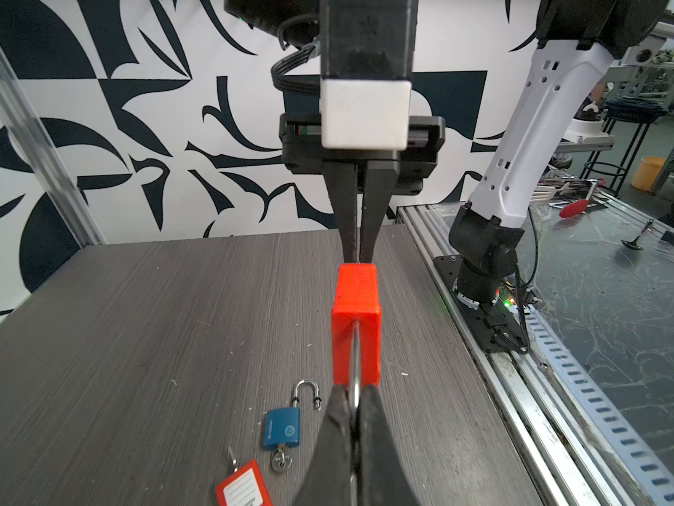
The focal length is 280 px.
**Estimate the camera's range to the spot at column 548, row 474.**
Approximately 28.1 centimeters.

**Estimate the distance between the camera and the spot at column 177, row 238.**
I'd estimate 71.9 centimeters.

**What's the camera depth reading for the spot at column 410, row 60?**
That's 8.7 centimeters.

